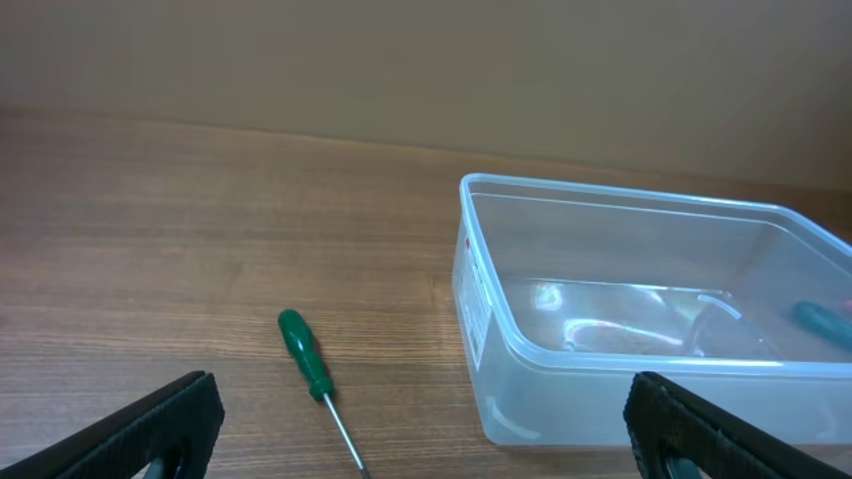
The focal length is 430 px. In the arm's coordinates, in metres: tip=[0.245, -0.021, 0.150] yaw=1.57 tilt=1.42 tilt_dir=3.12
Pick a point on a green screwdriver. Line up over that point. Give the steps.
Green screwdriver: pixel (300, 339)
Going straight down, the gripper lands: below the picture
Gap right in the picture ≈ -0.062 m
Gap up in the picture ≈ 0.138 m
Picture right, in the arm's axes = (cos(yaw), sin(yaw)) = (cos(1.57), sin(1.57)) = (0.001, 1.000)
Picture up, in the arm's axes = (-sin(yaw), cos(yaw)) = (-1.000, 0.001)
Move = gap right · picture right + gap up · picture up = -0.062 · (0.001, 1.000) + 0.138 · (-1.000, 0.001) = (-0.138, -0.062) m
Goal = tip + move = (0.245, -0.021) + (-0.138, -0.062) = (0.107, -0.083) m
Length of the move = √((-0.138)² + (-0.062)²) = 0.151 m
Lined up before moving (within 0.02 m)? 0.151 ≥ 0.02, so no
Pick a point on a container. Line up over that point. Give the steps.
Container: pixel (619, 281)
Going straight down, the gripper lands: below the picture
Gap right in the picture ≈ 0.204 m
Gap up in the picture ≈ 0.251 m
Picture right, in the arm's axes = (cos(yaw), sin(yaw)) = (cos(1.57), sin(1.57)) = (0.001, 1.000)
Picture up, in the arm's axes = (-sin(yaw), cos(yaw)) = (-1.000, 0.001)
Move = gap right · picture right + gap up · picture up = 0.204 · (0.001, 1.000) + 0.251 · (-1.000, 0.001) = (-0.251, 0.204) m
Goal = tip + move = (0.245, -0.021) + (-0.251, 0.204) = (-0.006, 0.183) m
Length of the move = √((-0.251)² + 0.204²) = 0.323 m
Lined up before moving (within 0.02 m)? 0.323 ≥ 0.02, so no
